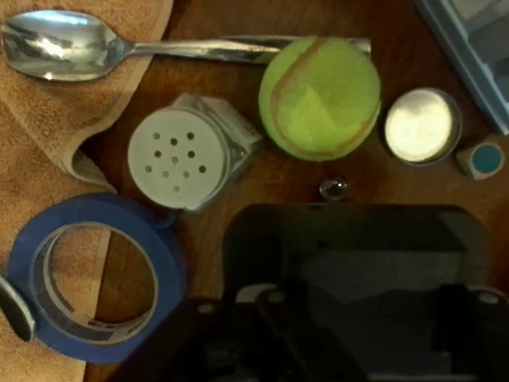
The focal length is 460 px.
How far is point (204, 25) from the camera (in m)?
0.27
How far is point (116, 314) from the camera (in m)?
0.32
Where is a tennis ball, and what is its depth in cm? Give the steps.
Position in the image: (320, 97)
Edge pixels: (316, 162), (322, 37)
Span in the image = √((322 - 316)² + (162 - 37)²) = 125 px
Physical span ≈ 5.7 cm
Depth = focal length · physical span / span in the image = 460 · 5.7 / 125 = 21.0 cm
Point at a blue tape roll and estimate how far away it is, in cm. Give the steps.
Position in the image: (167, 265)
Edge pixels: (30, 312), (177, 239)
Span in the image = √((177 - 30)² + (312 - 239)²) = 164 px
Physical span ≈ 10.3 cm
Depth = focal length · physical span / span in the image = 460 · 10.3 / 164 = 28.9 cm
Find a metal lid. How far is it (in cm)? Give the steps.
Position in the image: (420, 128)
Edge pixels: (386, 144), (458, 108)
Span in the image = √((458 - 386)² + (144 - 108)²) = 80 px
Physical span ≈ 4.5 cm
Depth = focal length · physical span / span in the image = 460 · 4.5 / 80 = 25.9 cm
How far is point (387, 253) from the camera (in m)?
0.14
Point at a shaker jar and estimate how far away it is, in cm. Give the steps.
Position in the image: (177, 160)
Edge pixels: (154, 111), (222, 189)
Span in the image = √((222 - 154)² + (189 - 111)²) = 103 px
Physical span ≈ 4.1 cm
Depth = focal length · physical span / span in the image = 460 · 4.1 / 103 = 18.3 cm
